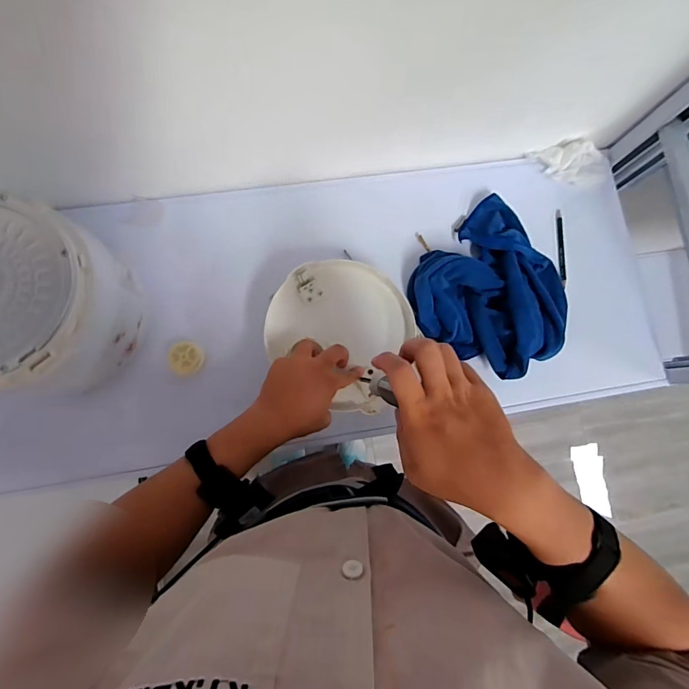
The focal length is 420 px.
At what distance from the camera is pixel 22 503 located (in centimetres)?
60.4

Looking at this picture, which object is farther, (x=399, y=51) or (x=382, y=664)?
(x=399, y=51)

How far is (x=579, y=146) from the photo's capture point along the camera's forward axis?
647 millimetres

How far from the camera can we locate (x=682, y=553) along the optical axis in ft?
5.231

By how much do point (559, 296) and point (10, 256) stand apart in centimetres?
69.8

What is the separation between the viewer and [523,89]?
650 millimetres

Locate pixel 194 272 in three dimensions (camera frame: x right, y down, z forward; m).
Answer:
(-0.232, -0.112, 0.642)

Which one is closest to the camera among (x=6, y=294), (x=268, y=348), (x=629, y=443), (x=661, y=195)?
(x=6, y=294)

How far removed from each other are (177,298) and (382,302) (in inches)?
12.25

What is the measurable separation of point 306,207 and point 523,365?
40.7cm

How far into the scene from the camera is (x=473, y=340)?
24.41 inches

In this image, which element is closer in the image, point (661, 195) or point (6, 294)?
point (6, 294)

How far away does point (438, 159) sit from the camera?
0.731 meters

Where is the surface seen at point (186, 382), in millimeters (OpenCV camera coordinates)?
(-242, 59, 636)

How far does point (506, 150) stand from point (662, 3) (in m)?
0.241

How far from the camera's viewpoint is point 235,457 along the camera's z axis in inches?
17.32

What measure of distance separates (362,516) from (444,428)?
0.123 metres

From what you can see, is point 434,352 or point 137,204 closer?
point 434,352

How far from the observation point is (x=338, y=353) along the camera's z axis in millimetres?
532

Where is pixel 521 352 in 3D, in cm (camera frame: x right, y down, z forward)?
(24.5, 1.1, 57.6)

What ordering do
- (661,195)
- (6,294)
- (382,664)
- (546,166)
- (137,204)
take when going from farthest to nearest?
(661,195)
(546,166)
(137,204)
(6,294)
(382,664)

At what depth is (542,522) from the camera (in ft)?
1.012

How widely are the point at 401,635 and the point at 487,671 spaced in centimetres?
5.1
